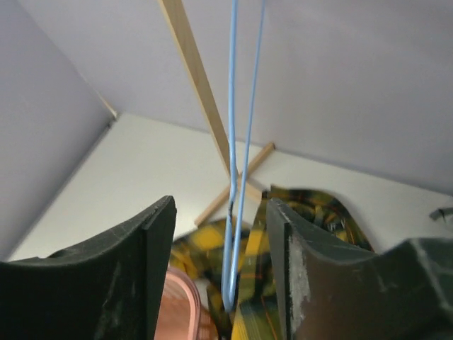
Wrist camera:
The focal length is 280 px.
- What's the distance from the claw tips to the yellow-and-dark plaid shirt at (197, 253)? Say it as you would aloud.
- Forty-two centimetres
